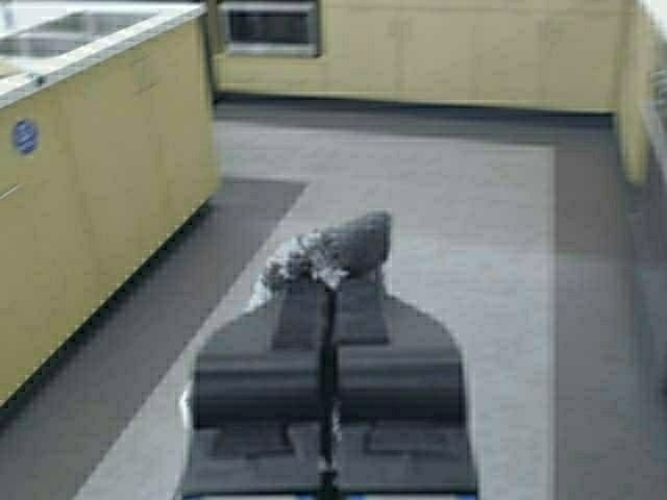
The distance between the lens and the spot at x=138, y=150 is 217.7cm.
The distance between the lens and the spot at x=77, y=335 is 211.6cm.
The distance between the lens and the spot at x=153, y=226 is 232.5cm.
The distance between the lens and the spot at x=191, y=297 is 227.6cm.
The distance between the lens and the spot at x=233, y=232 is 263.8cm.
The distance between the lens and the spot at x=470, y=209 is 268.1cm.
